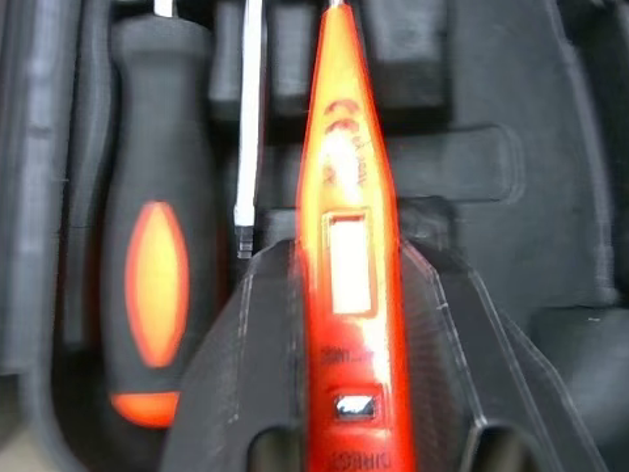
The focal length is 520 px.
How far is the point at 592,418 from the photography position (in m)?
0.11

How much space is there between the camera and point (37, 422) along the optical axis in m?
0.10

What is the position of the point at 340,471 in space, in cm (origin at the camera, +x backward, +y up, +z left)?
(-7.8, -3.5, -0.4)

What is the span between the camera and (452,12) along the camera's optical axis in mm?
125

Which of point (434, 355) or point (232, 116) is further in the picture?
point (232, 116)

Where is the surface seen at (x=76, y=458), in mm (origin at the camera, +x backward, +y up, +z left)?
(-100, -43, 46)

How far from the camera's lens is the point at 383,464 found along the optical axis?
3.06 inches

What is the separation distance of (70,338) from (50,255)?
0.02 metres

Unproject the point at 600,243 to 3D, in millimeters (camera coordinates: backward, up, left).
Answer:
(-114, -2, -64)

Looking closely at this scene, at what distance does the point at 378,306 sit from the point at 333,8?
6.9 centimetres

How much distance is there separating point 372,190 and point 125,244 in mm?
54

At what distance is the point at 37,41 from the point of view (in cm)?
11.9

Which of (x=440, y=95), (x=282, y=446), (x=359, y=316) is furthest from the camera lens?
(x=440, y=95)

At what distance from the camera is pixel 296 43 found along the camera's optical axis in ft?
0.39

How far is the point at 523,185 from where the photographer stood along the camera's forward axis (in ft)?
0.38

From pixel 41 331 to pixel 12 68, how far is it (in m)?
0.06

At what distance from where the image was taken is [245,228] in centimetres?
11.5

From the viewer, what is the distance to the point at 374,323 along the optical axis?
0.277 ft

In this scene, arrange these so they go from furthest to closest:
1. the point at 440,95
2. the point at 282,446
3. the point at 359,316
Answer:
the point at 440,95, the point at 359,316, the point at 282,446

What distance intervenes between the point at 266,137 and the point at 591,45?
0.259ft

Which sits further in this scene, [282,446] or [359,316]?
[359,316]

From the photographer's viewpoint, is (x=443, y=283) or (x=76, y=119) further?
(x=76, y=119)

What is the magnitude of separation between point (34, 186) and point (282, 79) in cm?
6.0
